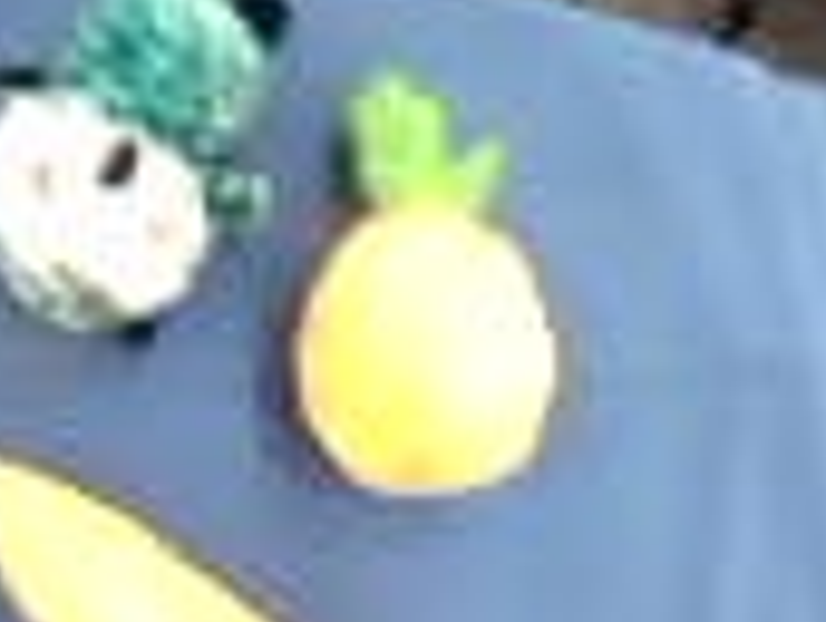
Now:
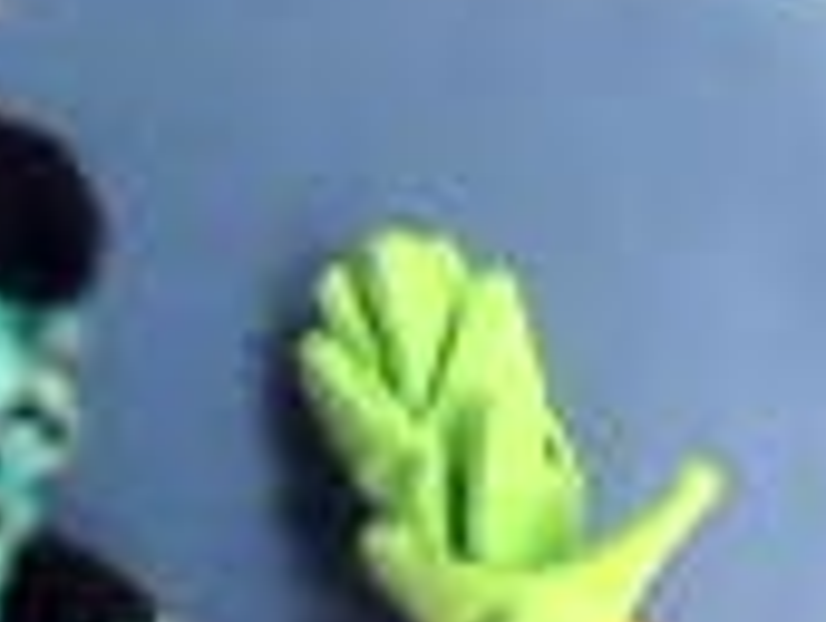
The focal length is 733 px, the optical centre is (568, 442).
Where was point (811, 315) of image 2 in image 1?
[587, 181]
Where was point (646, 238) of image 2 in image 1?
[489, 131]
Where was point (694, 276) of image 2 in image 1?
[515, 151]
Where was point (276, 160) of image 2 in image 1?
[330, 80]
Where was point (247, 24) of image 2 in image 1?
[321, 34]
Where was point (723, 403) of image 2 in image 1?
[534, 209]
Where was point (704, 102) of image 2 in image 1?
[520, 81]
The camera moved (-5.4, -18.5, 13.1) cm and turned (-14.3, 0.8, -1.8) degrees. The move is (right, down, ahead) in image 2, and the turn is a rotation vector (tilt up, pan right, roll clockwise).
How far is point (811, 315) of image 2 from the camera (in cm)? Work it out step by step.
In image 1: (587, 181)
Lens distortion: too large to triangulate
Depth by eye ≈ 18.8 cm
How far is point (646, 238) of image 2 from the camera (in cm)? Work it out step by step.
In image 1: (489, 131)
Lens distortion: too large to triangulate
Depth by eye ≈ 15.8 cm
